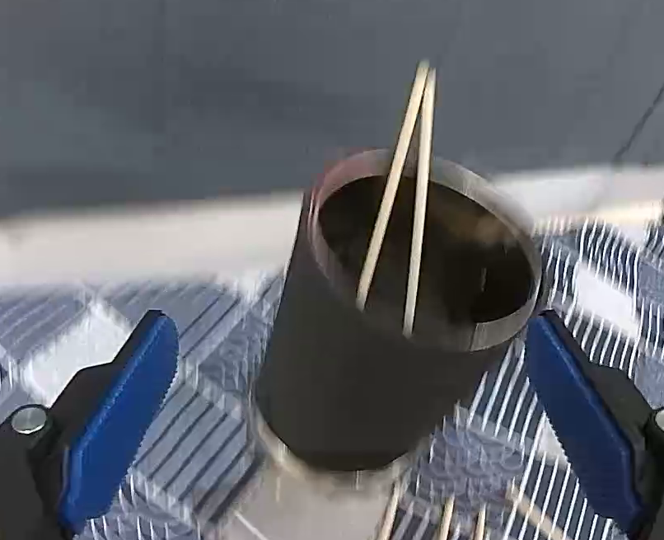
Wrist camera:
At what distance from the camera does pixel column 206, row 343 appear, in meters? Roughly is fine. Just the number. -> 0.32
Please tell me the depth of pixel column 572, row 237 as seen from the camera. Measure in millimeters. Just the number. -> 477
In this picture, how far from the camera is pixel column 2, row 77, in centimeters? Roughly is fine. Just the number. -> 24
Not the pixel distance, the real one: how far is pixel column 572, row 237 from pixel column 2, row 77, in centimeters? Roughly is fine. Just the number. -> 51
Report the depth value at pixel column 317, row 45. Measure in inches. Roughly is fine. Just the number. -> 12
